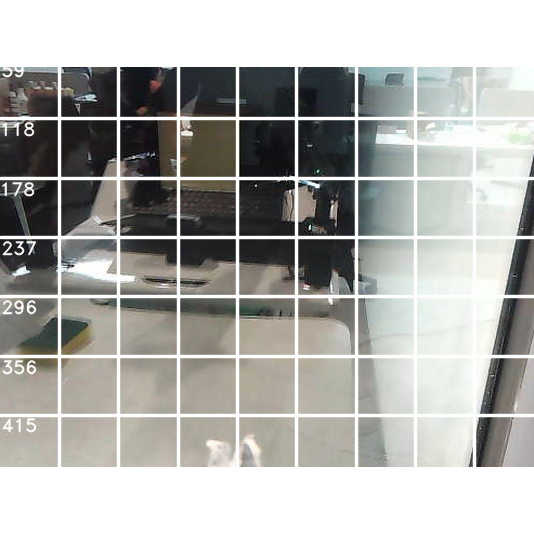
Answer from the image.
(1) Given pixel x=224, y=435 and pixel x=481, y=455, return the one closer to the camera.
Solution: Pixel x=481, y=455.
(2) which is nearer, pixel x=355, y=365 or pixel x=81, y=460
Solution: Pixel x=81, y=460.
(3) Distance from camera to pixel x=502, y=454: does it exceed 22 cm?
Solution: Yes.
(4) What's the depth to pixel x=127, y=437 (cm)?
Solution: 66.7 cm.
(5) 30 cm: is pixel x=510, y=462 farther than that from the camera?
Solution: Yes.
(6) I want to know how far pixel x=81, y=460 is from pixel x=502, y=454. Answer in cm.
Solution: 48.6 cm.
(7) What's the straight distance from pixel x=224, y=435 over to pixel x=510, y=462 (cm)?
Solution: 35.8 cm.
